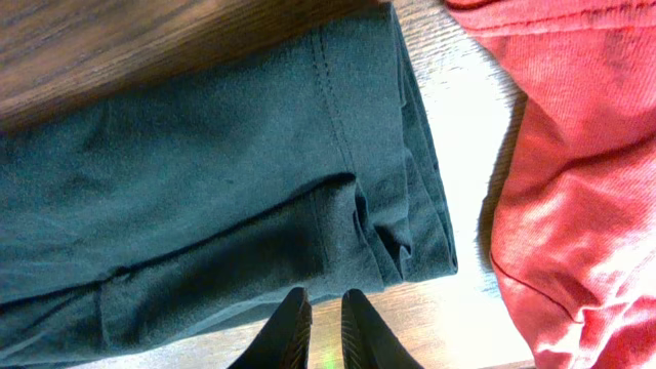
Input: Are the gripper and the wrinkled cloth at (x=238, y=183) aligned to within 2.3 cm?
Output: nope
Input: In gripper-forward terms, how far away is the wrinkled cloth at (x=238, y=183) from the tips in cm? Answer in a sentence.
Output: It's 6.2 cm.
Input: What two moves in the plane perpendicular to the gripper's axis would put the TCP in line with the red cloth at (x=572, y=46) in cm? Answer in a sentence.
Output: Go 7.1 cm to the right and 6.8 cm up.
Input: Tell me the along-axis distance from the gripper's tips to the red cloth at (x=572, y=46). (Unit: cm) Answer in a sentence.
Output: It's 3.1 cm.
